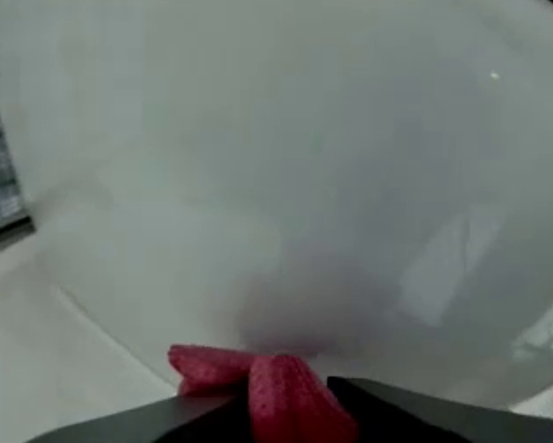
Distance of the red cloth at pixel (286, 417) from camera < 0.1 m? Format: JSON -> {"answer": true}
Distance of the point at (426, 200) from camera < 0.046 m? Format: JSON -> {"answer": false}
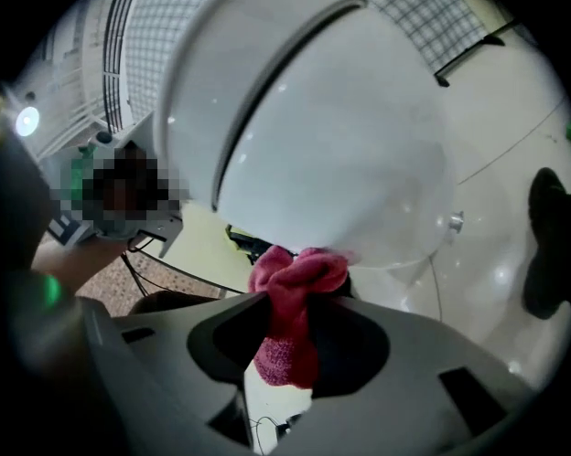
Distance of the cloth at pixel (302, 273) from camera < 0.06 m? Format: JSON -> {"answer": false}
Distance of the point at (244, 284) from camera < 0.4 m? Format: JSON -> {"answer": false}
